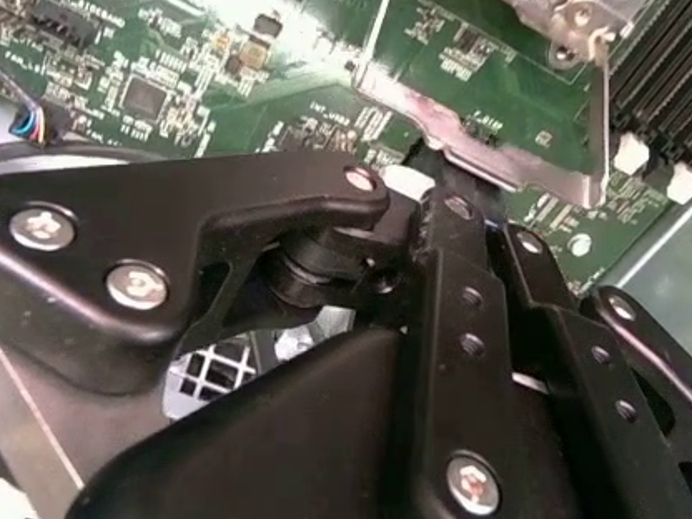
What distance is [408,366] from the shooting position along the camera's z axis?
7.9 centimetres

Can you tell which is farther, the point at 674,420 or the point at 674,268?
the point at 674,268

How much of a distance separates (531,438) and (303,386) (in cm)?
3.0

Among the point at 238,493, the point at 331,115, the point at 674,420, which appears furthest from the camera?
the point at 331,115

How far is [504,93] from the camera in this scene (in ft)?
0.620

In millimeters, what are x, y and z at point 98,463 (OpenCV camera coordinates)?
(-23, 19, 66)

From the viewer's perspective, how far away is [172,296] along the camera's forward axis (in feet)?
0.240

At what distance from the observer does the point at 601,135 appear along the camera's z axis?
0.177 meters

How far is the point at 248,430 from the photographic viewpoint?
66 millimetres

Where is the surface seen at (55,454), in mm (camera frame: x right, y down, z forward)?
(-27, 18, 66)

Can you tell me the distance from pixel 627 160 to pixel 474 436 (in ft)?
0.454

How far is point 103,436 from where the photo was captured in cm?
6.8

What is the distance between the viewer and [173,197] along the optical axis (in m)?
0.088

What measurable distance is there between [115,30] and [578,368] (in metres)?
0.159

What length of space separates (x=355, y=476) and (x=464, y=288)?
0.118 feet

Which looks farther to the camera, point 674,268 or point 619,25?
point 674,268

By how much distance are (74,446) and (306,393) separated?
0.023 metres

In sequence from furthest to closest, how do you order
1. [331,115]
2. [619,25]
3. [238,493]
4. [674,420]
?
[331,115] > [619,25] > [674,420] > [238,493]

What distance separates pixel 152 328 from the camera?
6.9 cm

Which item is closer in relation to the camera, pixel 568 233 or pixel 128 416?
pixel 128 416

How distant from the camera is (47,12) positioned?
185 mm

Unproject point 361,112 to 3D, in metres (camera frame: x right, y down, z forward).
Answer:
(0.005, -0.044, 0.197)
